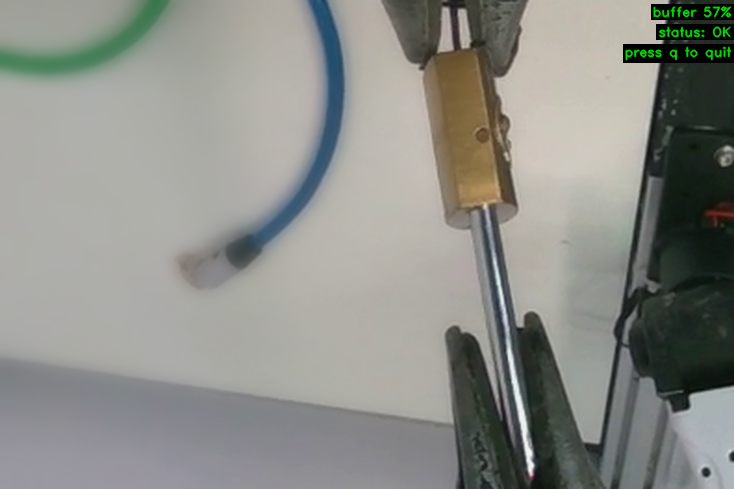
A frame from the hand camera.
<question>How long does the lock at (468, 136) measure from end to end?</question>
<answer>0.026m</answer>
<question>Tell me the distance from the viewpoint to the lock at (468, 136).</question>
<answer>0.127m</answer>
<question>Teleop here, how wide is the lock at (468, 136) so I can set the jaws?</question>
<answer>0.011m</answer>
